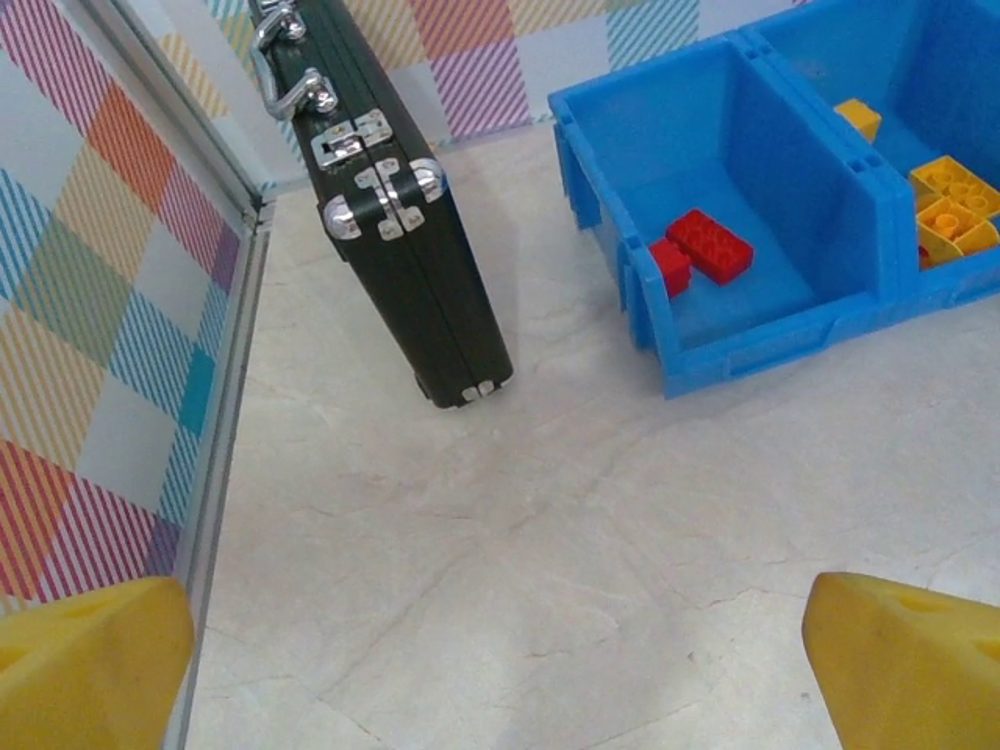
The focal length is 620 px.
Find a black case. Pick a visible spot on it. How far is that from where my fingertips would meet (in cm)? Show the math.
Where the fingertips would meet: at (496, 609), depth ≈ 9.3 cm
Black case: at (411, 250), depth ≈ 32.3 cm
Forward = object depth − fingertip depth = 32.3 − 9.3 = 23.0 cm
Right of the fingertips ≈ -4.3 cm
Down from the fingertips ≈ -10.2 cm
Straight-line distance = √(forward² + right² + down²) = √(23.0² + (-4.3)² + (-10.2)²) = 25.5 cm
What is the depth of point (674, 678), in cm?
34.9
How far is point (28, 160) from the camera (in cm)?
43.8
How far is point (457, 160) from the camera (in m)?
0.634
